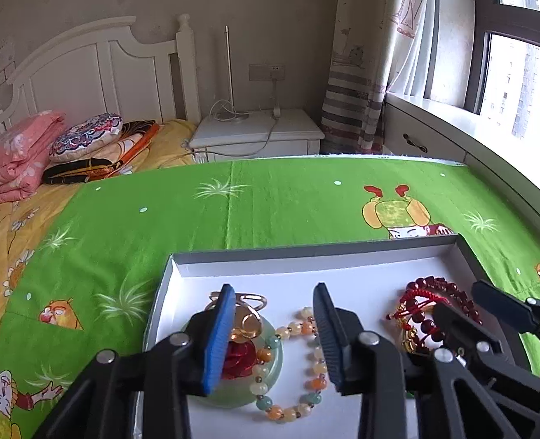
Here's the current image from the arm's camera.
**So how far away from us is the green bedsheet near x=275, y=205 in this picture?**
31.6cm

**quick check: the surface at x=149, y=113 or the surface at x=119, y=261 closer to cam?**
the surface at x=119, y=261

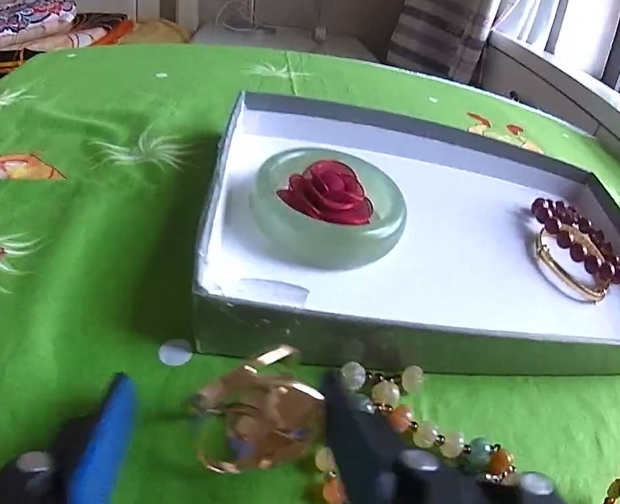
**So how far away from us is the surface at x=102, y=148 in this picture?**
23.1cm

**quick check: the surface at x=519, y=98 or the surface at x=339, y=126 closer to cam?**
the surface at x=339, y=126

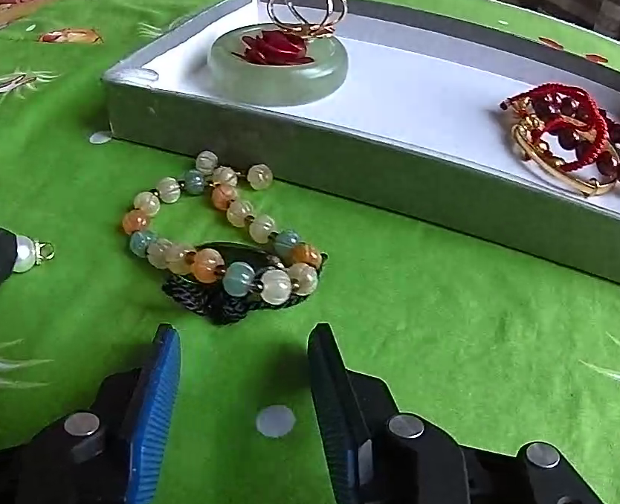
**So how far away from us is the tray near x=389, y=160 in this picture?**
16.0cm

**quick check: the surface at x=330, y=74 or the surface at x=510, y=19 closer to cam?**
the surface at x=330, y=74

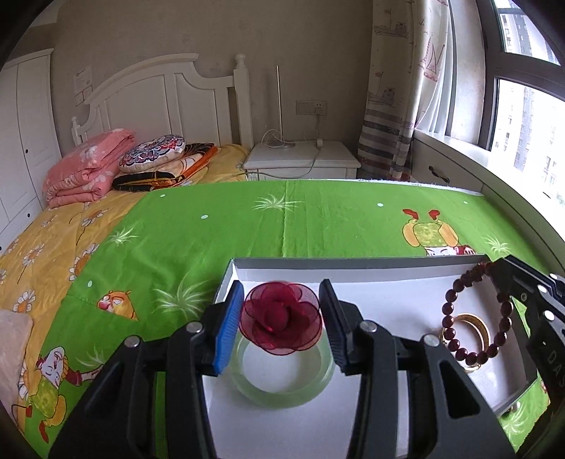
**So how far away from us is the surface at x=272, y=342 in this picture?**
9.4cm

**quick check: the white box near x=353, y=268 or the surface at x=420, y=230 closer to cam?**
the white box near x=353, y=268

